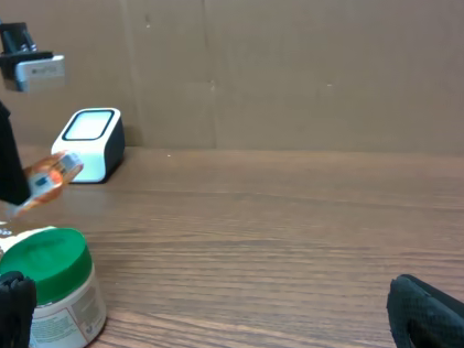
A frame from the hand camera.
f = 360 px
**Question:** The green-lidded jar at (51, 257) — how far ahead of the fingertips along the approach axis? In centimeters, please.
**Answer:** 14.6 cm.

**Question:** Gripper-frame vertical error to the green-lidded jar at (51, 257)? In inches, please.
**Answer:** Down by 4.4 in.

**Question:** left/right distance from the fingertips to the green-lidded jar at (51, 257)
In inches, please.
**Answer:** Left by 5.1 in.

